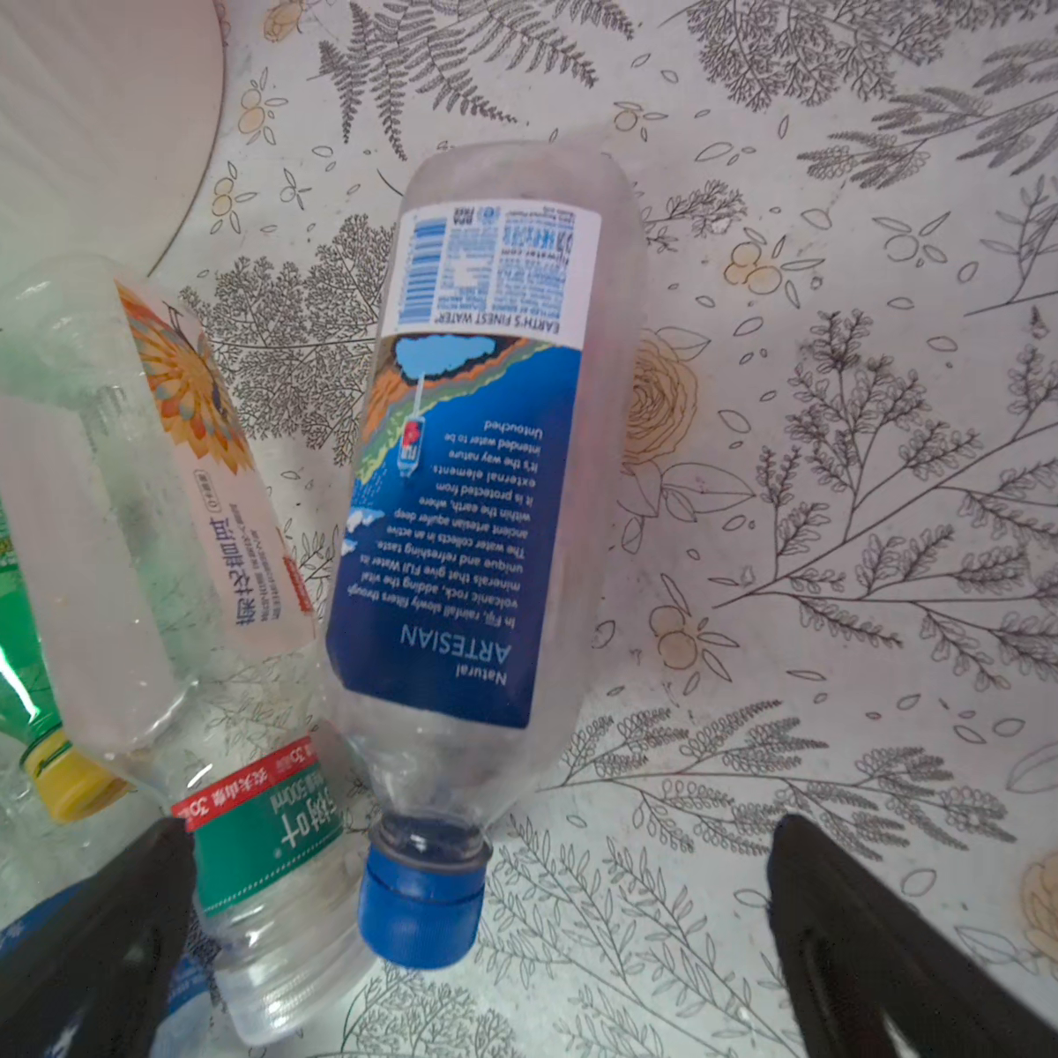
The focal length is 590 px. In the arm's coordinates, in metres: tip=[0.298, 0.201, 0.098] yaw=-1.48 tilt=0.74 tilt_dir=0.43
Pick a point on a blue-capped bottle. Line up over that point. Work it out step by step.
Blue-capped bottle: pixel (471, 567)
Going straight down, the gripper lands at: (561, 765)
Gap right in the picture ≈ -0.006 m
Gap up in the picture ≈ 0.046 m
Picture right, in the arm's axes = (cos(yaw), sin(yaw)) = (cos(-1.48), sin(-1.48)) = (0.091, -0.996)
Picture up, in the arm's axes = (-sin(yaw), cos(yaw)) = (0.996, 0.091)
Move = gap right × picture right + gap up × picture up = -0.006 × (0.091, -0.996) + 0.046 × (0.996, 0.091) = (0.045, 0.010) m
New position = tip + move = (0.298, 0.201) + (0.045, 0.010) = (0.343, 0.211) m
Length of the move = √(0.045² + 0.010²) = 0.046 m
Already lined up (within 0.02 m)? 0.046 ≥ 0.02, so no
